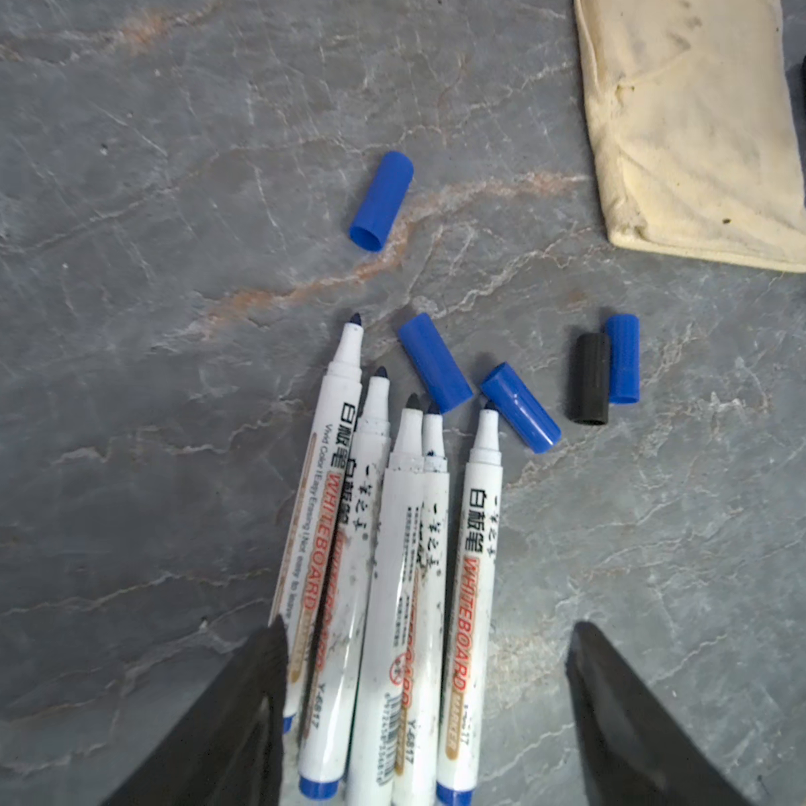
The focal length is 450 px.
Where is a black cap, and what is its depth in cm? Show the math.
Pixel: (593, 342)
Edges: (589, 424), (592, 332)
Size in pixels = √((592 - 589)² + (424 - 332)²) = 92 px
Actual size ≈ 3.5 cm
Depth = focal length · actual size / size in pixels = 450 · 3.5 / 92 = 17.1 cm
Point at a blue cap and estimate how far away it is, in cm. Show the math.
Pixel: (504, 387)
Edges: (491, 373), (552, 446)
Size in pixels = √((552 - 491)² + (446 - 373)²) = 95 px
Actual size ≈ 3.5 cm
Depth = focal length · actual size / size in pixels = 450 · 3.5 / 95 = 16.6 cm
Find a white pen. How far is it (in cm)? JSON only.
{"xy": [302, 572], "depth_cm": 14.0}
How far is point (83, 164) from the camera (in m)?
0.150
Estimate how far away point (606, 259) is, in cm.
20.6
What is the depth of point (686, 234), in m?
0.211
